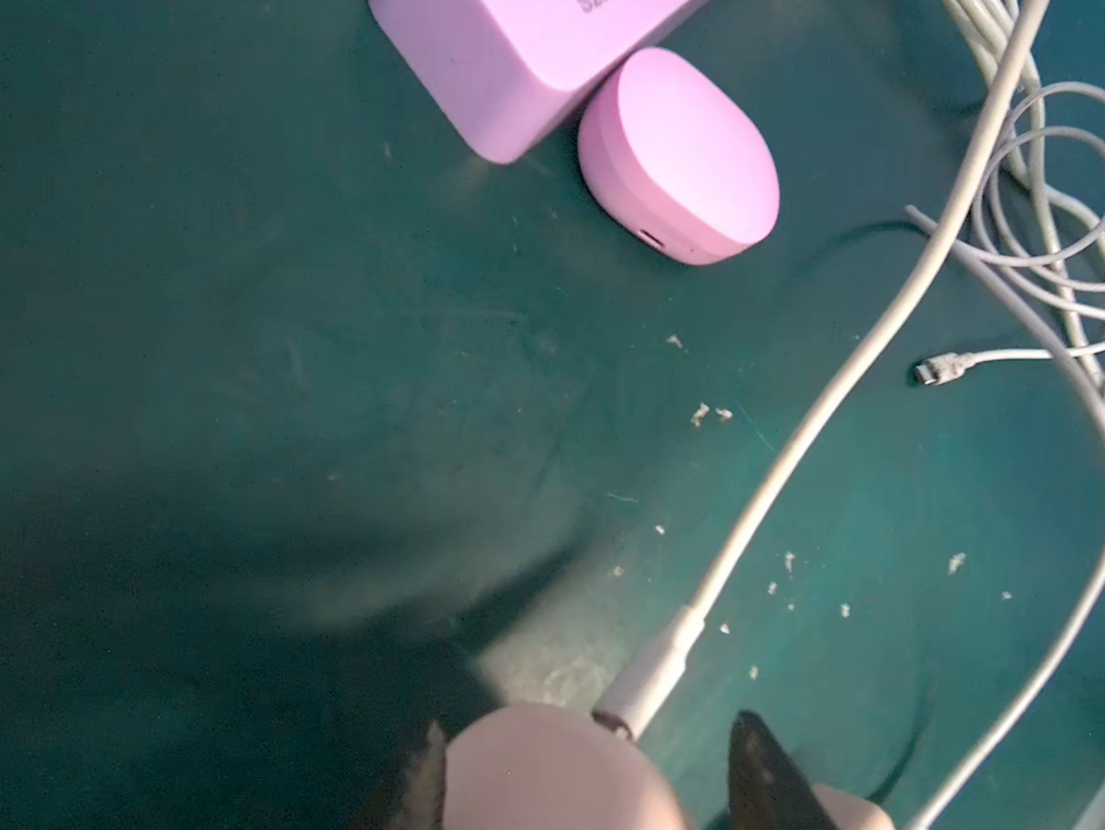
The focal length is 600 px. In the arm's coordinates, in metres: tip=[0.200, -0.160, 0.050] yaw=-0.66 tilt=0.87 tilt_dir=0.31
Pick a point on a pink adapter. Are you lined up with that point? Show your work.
Pink adapter: pixel (559, 789)
Going straight down, the gripper lands at: (586, 728)
Error right in the image ≈ -0.009 m
Error up in the image ≈ -0.005 m
Image right, in the arm's axes = (cos(yaw), sin(yaw)) = (cos(-0.66), sin(-0.66)) = (0.790, -0.613)
Image up, in the arm's axes = (-sin(yaw), cos(yaw)) = (0.613, 0.790)
Move = error right · image right + error up · image up = -0.009 · (0.790, -0.613) + (-0.005) · (0.613, 0.790) = (-0.010, 0.002) m
Target = tip + move = (0.200, -0.160) + (-0.010, 0.002) = (0.190, -0.158) m
Length of the move = √((-0.010)² + 0.002²) = 0.010 m
Lined up (within 0.02 m)? 0.010 < 0.02, so yes
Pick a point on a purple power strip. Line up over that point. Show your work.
Purple power strip: pixel (528, 10)
Going straight down, the gripper lands at: (586, 728)
Error right in the image ≈ -0.010 m
Error up in the image ≈ 0.124 m
Image right, in the arm's axes = (cos(yaw), sin(yaw)) = (cos(-0.66), sin(-0.66)) = (0.790, -0.613)
Image up, in the arm's axes = (-sin(yaw), cos(yaw)) = (0.613, 0.790)
Move = error right · image right + error up · image up = -0.010 · (0.790, -0.613) + 0.124 · (0.613, 0.790) = (0.068, 0.104) m
Target = tip + move = (0.200, -0.160) + (0.068, 0.104) = (0.268, -0.056) m
Length of the move = √(0.068² + 0.104²) = 0.124 m
Lined up to begin with (within 0.02 m)? 0.124 ≥ 0.02, so no
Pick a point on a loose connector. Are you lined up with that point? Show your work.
Loose connector: pixel (936, 369)
Going straight down, the gripper lands at: (586, 728)
Error right in the image ≈ 0.194 m
Error up in the image ≈ 0.087 m
Image right, in the arm's axes = (cos(yaw), sin(yaw)) = (cos(-0.66), sin(-0.66)) = (0.790, -0.613)
Image up, in the arm's axes = (-sin(yaw), cos(yaw)) = (0.613, 0.790)
Move = error right · image right + error up · image up = 0.194 · (0.790, -0.613) + 0.087 · (0.613, 0.790) = (0.207, -0.050) m
Target = tip + move = (0.200, -0.160) + (0.207, -0.050) = (0.407, -0.210) m
Length of the move = √(0.207² + (-0.050)²) = 0.213 m
Lined up (within 0.02 m)? 0.213 ≥ 0.02, so no
